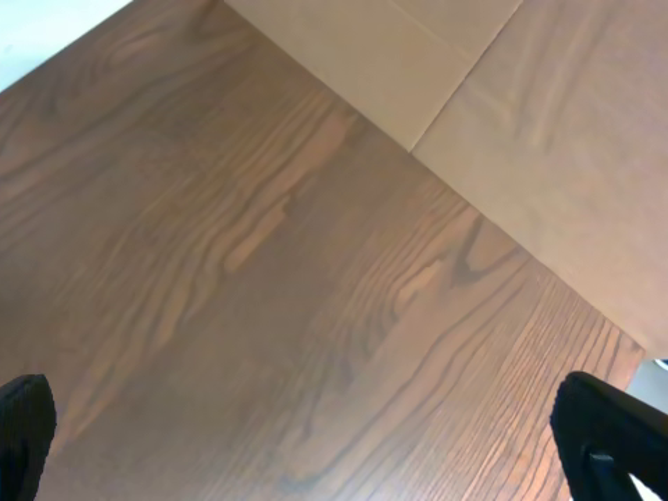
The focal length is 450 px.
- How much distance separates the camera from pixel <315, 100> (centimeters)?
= 59.9
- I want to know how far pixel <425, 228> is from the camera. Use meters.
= 0.576
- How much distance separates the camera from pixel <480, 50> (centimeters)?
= 42.7
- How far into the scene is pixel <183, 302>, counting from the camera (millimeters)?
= 489
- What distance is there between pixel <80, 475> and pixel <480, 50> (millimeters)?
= 558
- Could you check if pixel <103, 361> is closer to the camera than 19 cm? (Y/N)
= N
